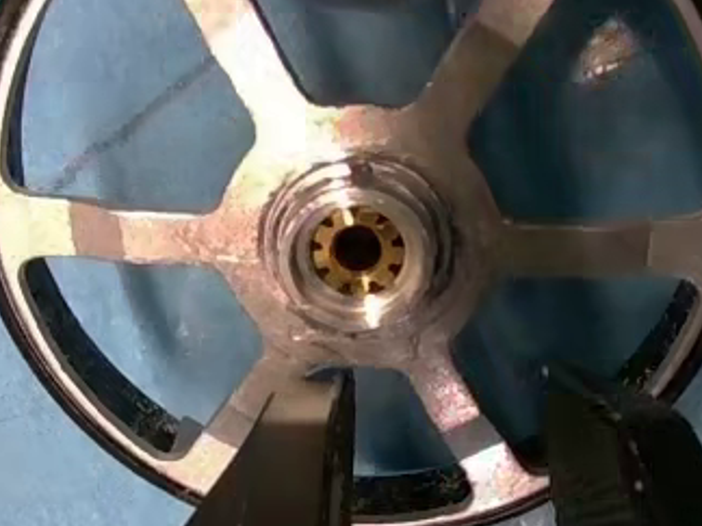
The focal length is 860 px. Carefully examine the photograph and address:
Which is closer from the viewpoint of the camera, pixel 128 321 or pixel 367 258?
pixel 367 258

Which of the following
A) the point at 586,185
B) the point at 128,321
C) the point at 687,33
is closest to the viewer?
the point at 687,33

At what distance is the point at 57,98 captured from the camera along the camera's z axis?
0.126 metres

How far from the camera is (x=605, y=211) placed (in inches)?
4.24

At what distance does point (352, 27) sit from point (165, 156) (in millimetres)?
32

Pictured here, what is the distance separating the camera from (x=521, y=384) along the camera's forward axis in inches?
4.34

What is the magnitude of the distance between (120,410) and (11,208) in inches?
1.03

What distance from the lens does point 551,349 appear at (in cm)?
10.9

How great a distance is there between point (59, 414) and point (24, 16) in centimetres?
6.8

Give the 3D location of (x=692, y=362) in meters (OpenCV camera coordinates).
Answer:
(0.040, 0.012, 0.098)

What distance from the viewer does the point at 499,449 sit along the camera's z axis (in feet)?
0.323

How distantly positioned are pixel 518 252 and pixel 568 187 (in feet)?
0.074

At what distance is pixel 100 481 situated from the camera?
0.135 meters

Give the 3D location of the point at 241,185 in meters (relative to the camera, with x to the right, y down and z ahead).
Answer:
(-0.011, -0.008, 0.091)

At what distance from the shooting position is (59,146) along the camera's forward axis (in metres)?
0.128

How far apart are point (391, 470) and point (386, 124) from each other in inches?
2.10

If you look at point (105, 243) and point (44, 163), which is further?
point (44, 163)

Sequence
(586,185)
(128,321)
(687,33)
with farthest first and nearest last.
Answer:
(128,321) → (586,185) → (687,33)

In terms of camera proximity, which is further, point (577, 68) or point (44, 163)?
point (44, 163)

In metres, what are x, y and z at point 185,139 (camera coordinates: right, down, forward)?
(-0.023, -0.017, 0.122)

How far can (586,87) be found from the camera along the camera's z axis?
106 millimetres

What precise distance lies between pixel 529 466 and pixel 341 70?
5.6cm

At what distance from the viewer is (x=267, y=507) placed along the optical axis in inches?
2.73
